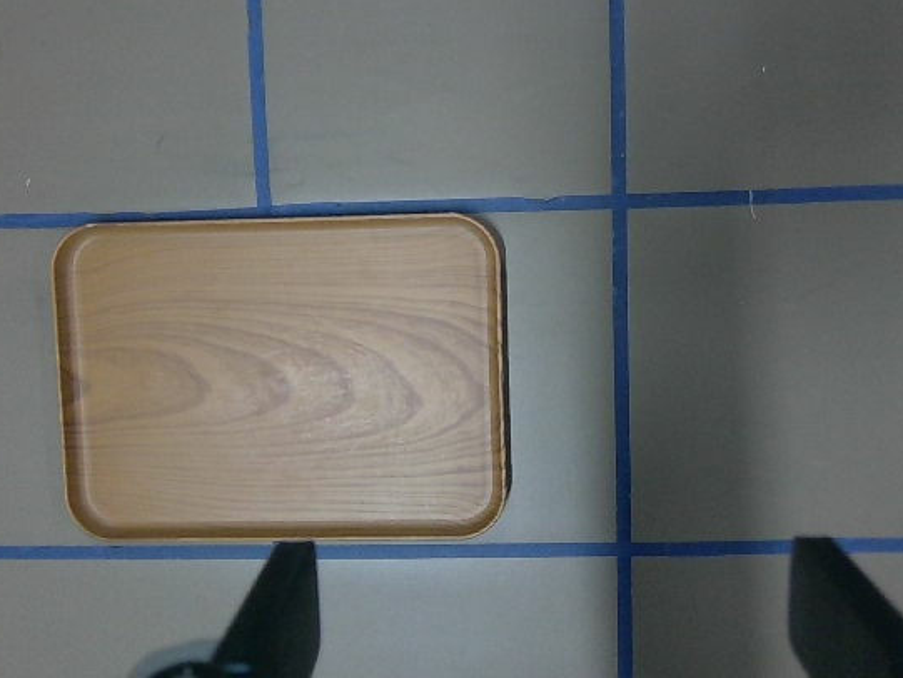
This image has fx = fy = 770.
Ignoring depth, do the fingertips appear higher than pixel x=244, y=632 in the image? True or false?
True

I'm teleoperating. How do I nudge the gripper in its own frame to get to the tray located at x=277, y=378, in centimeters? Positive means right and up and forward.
-16, -5, 37

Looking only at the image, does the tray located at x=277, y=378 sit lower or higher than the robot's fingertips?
Higher

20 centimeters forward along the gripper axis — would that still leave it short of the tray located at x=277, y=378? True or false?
True

